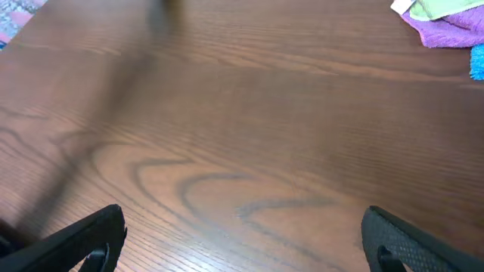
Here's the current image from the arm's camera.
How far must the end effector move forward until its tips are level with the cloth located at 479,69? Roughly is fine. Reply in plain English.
The forward offset of the cloth located at 479,69 from the gripper's fingertips along the gripper's axis is 22 centimetres.
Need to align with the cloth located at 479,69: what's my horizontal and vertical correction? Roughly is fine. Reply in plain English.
The sideways and vertical offset from the gripper's axis to the cloth located at 479,69 is 28 centimetres to the right and 2 centimetres up.
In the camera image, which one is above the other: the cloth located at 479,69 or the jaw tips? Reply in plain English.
In the camera image, the cloth located at 479,69 is above the jaw tips.
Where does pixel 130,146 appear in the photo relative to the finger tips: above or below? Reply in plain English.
Pixel 130,146 appears above the finger tips in the photo.
